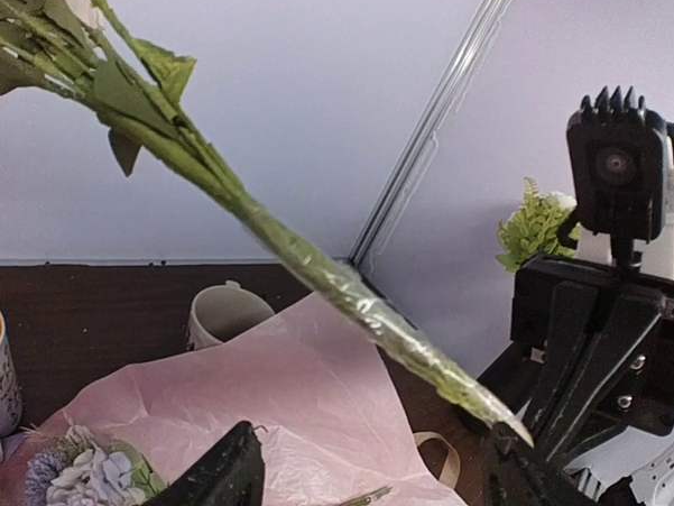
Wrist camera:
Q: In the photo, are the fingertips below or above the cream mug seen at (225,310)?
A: Below.
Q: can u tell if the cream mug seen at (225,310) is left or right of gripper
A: Left.
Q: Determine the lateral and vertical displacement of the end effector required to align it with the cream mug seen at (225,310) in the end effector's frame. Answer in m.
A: Left by 0.161 m / down by 0.138 m.
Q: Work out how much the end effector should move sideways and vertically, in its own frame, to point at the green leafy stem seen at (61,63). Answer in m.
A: Left by 0.086 m / up by 0.103 m.
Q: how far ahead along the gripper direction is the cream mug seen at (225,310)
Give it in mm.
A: 265 mm.
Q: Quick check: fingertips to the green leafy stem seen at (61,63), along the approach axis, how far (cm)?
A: 2.2 cm.
